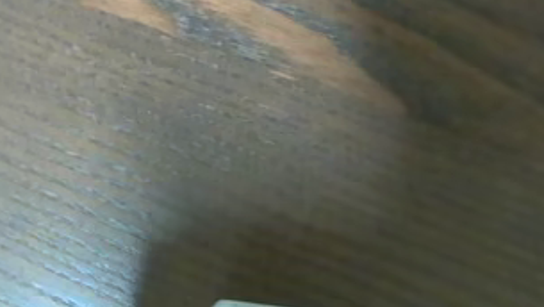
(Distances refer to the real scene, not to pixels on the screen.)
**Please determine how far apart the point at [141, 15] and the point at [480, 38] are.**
Somewhere around 3.4in.

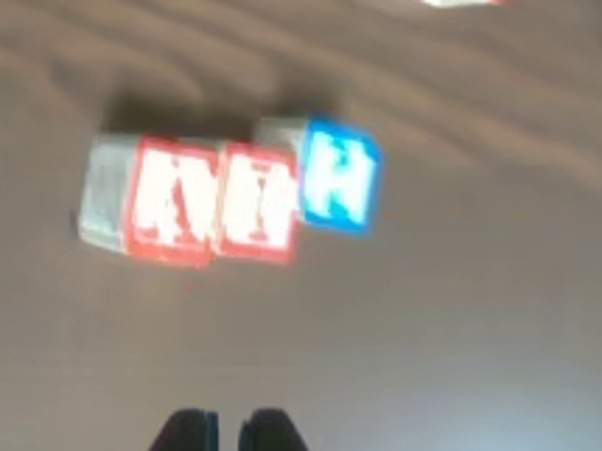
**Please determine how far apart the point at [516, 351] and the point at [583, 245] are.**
Somewhere around 2.5in.

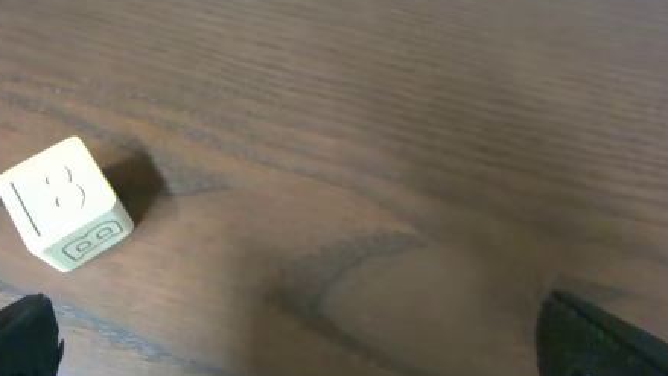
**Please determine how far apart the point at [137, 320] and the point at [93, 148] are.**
Somewhere around 2.8in.

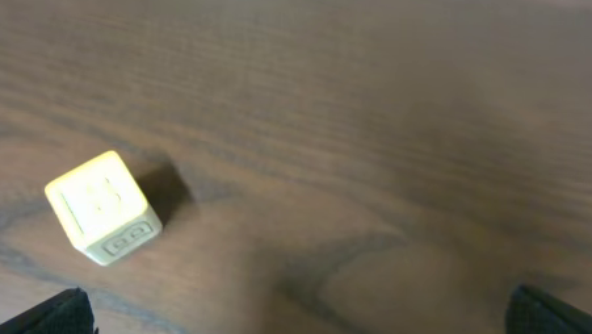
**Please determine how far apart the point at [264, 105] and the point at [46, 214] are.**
Somewhere around 4.4in.

